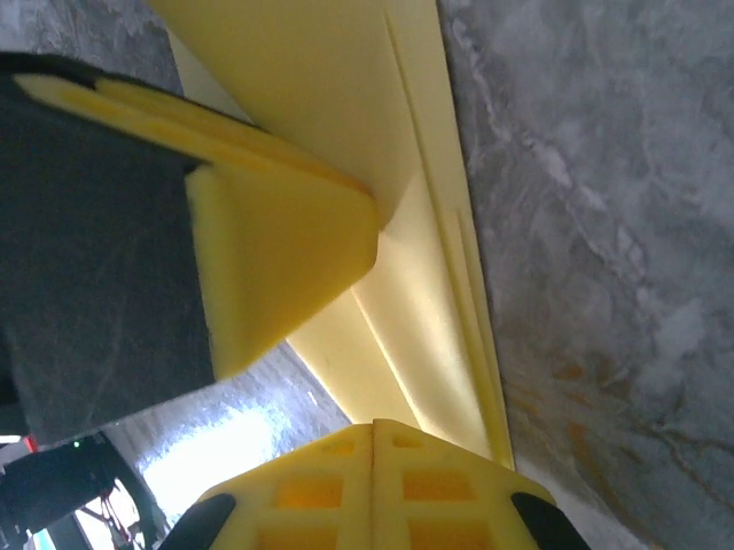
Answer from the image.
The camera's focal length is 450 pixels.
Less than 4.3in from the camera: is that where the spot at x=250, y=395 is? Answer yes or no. No.
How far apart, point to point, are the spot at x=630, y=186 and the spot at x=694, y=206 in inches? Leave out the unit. 0.3
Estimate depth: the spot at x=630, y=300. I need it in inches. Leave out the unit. 2.8
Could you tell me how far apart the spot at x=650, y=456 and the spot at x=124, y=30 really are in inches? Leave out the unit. 7.8
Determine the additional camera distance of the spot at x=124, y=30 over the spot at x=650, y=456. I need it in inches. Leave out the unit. 3.3
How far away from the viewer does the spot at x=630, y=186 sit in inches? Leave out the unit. 2.6
